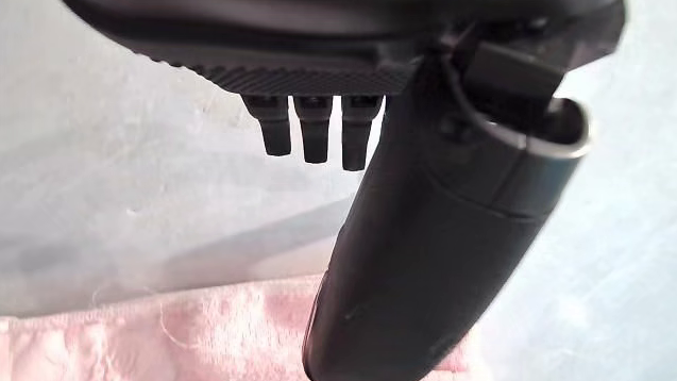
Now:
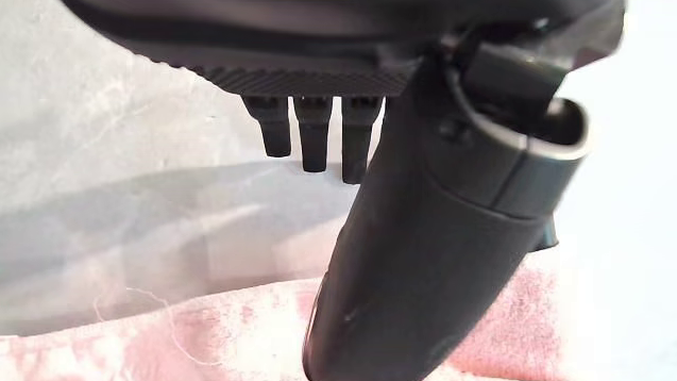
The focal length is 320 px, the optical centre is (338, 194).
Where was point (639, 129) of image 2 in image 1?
[621, 141]
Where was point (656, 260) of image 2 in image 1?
[664, 253]
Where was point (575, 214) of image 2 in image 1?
[576, 219]
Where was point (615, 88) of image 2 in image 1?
[591, 111]
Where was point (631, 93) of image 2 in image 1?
[607, 112]
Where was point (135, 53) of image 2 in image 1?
on the gripper
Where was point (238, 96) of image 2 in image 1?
on the gripper
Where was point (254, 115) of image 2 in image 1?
on the gripper
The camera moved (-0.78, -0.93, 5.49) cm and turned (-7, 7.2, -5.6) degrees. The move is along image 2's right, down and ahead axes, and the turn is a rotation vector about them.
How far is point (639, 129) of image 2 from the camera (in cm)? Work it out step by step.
Match in image 1: (621, 141)
Lens distortion: small
Corrected for the turn = (621, 141) rotated by (7, -7.2, 5.6) degrees = (566, 131)
Disparity in x = 566 - 639 = -73 px
Pixels from centre = 566 - 338 = 228 px
Depth = (focal length * move right - pixels from centre * move ahead) / disparity = (320 * (-0.78) - 228 * 5.49) / (-73) = (-249.6 - 1251.72) / (-73) = -1501.32 / (-73) = 20.6 cm
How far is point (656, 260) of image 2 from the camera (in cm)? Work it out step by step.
Match in image 1: (664, 253)
Lens distortion: small
Corrected for the turn = (664, 253) rotated by (7, -7.2, 5.6) degrees = (582, 235)
Disparity in x = 582 - 656 = -74 px
Pixels from centre = 582 - 338 = 244 px
Depth = (focal length * move right - pixels from centre * move ahead) / disparity = (320 * (-0.78) - 244 * 5.49) / (-74) = (-249.6 - 1339.56) / (-74) = -1589.16 / (-74) = 21.5 cm
